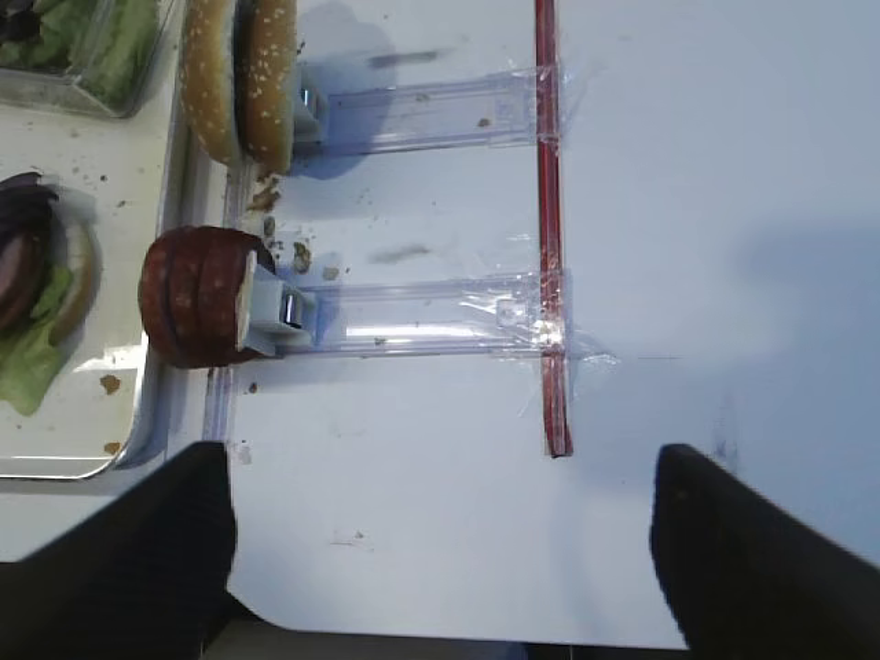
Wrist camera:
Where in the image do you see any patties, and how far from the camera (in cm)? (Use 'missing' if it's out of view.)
(x=194, y=294), 28.9 centimeters
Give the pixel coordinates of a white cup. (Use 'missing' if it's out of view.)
missing
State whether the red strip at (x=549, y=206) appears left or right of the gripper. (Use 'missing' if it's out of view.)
Going by the photo, right.
